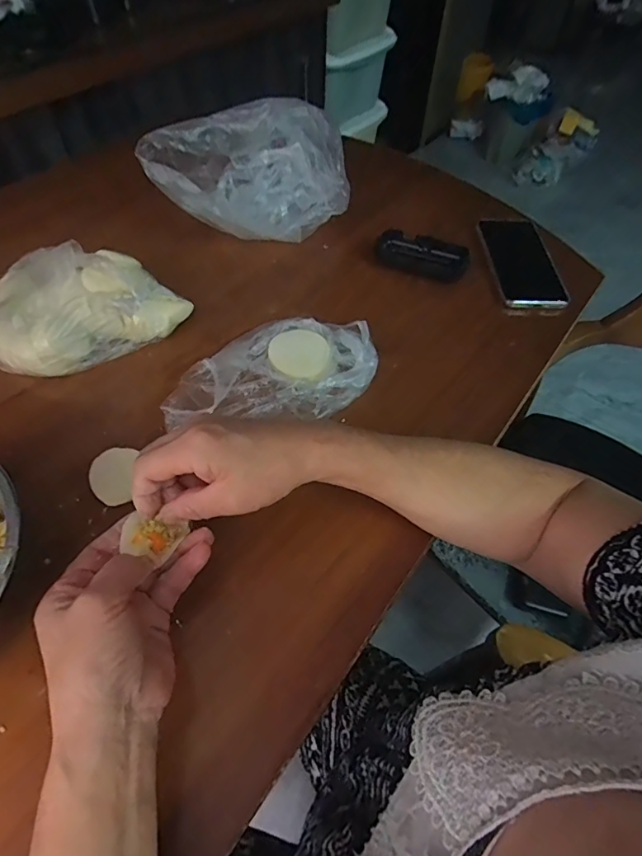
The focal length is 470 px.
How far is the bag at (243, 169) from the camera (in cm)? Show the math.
Edges: (135, 153), (343, 153)
Real span ≈ 25.0 cm
Span in the image = 343 - 135 = 208 px
Depth = focal length * real span / span in the image = 470 * 25.0 / 208 = 56.5 cm
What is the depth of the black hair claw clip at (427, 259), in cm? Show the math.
Edges: (375, 243), (467, 267)
Real span ≈ 11.6 cm
Span in the image = sqrt((467 - 375)^2 + (267 - 243)^2) = 95 px
Depth = focal length * real span / span in the image = 470 * 11.6 / 95 = 57.4 cm
